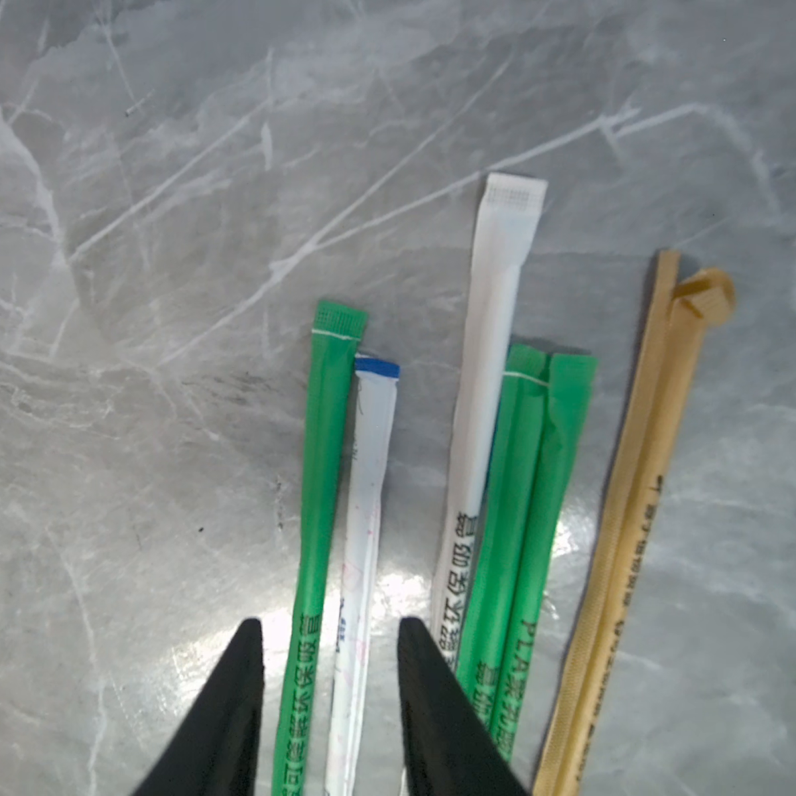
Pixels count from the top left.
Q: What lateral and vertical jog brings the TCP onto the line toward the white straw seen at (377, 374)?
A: 0.4 inches to the right, then 1.5 inches up
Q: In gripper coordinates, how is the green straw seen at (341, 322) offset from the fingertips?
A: 0.1 inches to the right, then 1.9 inches up, then 2.1 inches forward
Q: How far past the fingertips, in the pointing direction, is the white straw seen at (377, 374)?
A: 1.9 inches
